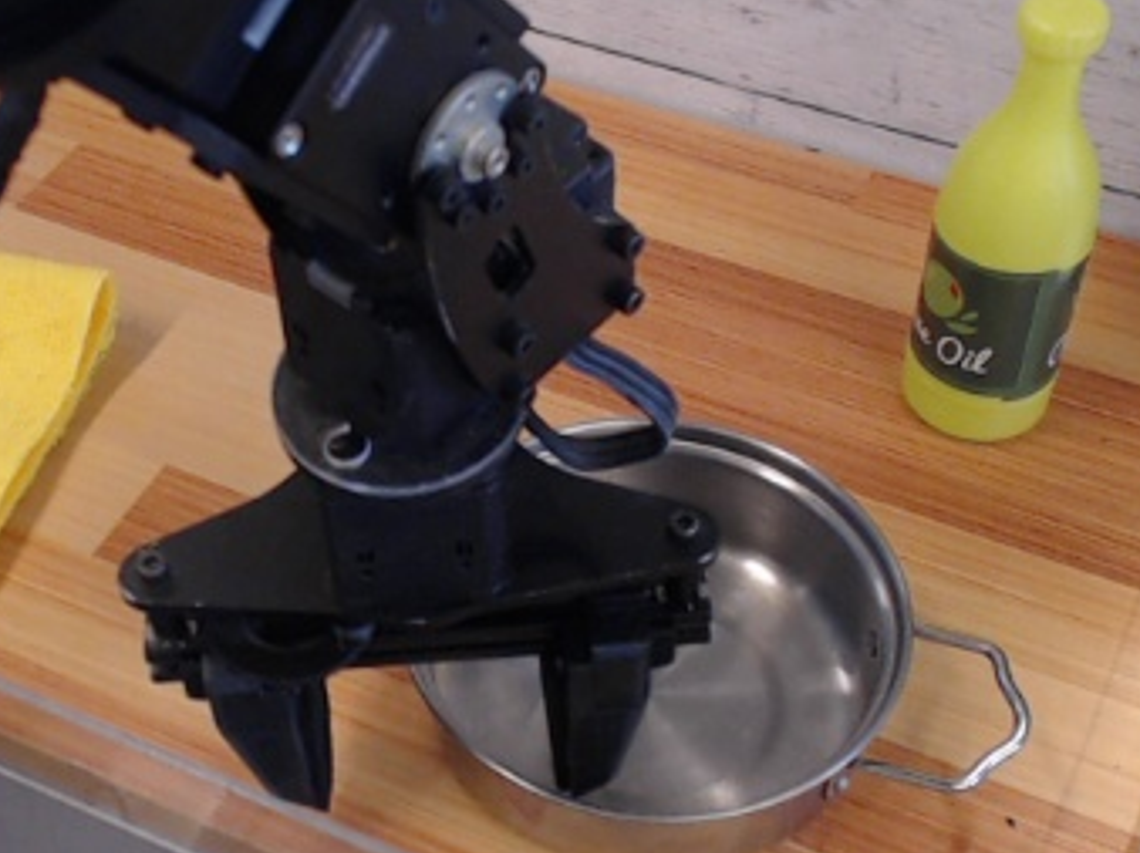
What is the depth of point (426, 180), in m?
0.251
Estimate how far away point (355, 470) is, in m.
0.305
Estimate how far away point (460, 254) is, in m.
0.262
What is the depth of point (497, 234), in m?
0.266
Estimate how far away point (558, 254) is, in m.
0.283
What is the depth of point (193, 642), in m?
0.362
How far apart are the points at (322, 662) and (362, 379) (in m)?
0.086
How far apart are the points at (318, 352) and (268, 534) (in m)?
0.061
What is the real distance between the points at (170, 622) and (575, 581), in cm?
7.2
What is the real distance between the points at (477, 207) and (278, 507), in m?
0.112
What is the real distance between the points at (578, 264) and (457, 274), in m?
0.031
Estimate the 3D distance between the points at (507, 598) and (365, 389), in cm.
6.1
